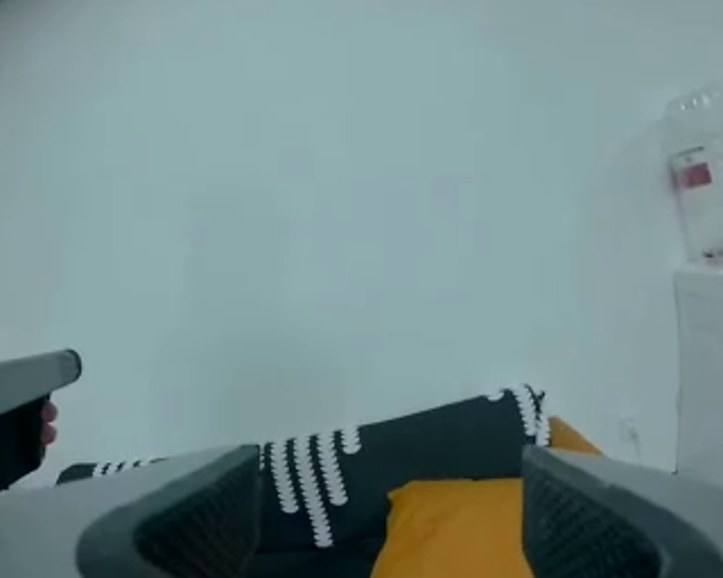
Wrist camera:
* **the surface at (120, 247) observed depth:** 86.2 cm
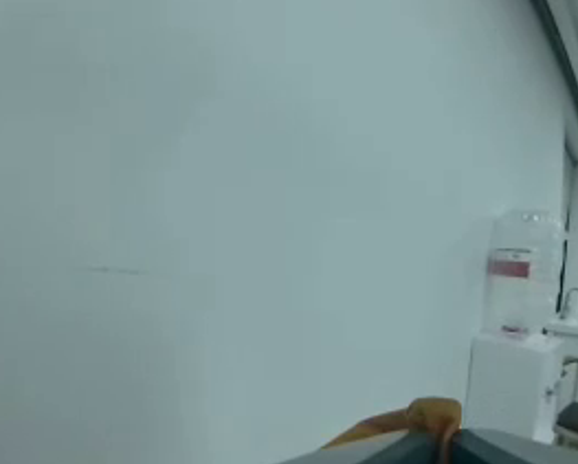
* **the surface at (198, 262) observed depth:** 52.0 cm
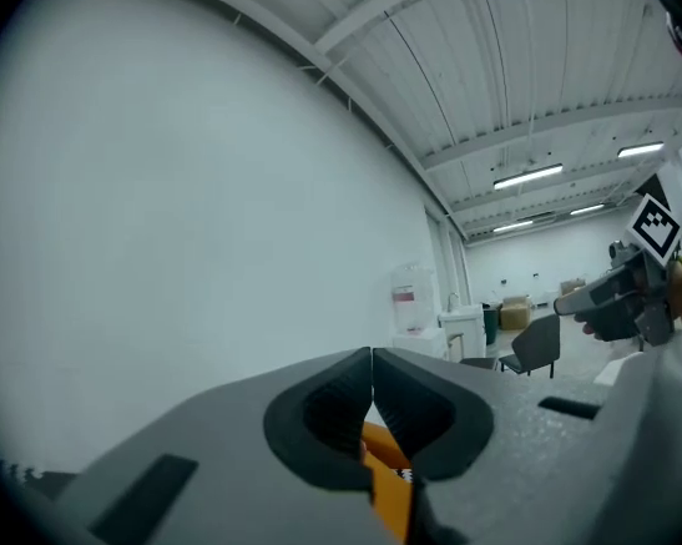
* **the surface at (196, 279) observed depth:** 50.2 cm
